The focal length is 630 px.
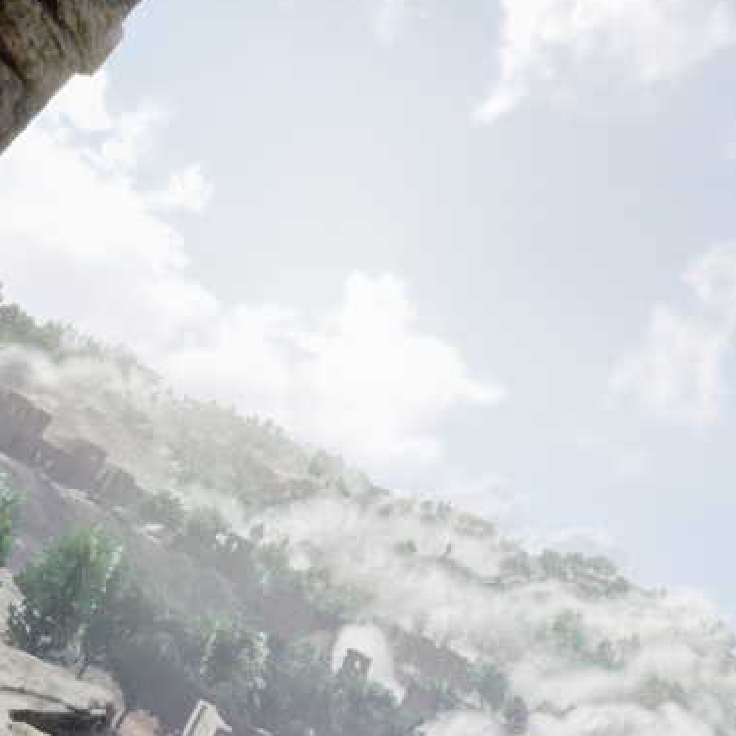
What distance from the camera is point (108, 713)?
15065mm

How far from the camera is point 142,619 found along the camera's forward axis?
56857 millimetres

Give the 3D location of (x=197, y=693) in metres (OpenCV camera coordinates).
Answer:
(-14.38, 26.41, 53.22)

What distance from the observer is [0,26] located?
227 centimetres

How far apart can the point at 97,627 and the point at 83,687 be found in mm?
43731

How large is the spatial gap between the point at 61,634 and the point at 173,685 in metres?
20.5

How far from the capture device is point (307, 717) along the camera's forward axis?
7601 centimetres

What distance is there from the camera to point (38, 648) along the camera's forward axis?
1486 inches

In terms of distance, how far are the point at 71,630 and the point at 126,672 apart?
21.6 feet

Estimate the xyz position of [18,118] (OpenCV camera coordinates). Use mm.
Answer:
(-1480, -1057, 2462)

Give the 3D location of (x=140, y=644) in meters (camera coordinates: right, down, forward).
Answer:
(-19.25, 22.67, 53.13)

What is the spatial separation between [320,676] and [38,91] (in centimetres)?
8384

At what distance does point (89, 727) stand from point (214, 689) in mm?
44389

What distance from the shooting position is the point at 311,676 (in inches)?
3018

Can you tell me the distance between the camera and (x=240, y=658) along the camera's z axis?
59091 mm

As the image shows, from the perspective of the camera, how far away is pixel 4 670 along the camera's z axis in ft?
39.3

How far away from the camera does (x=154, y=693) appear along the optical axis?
173 feet
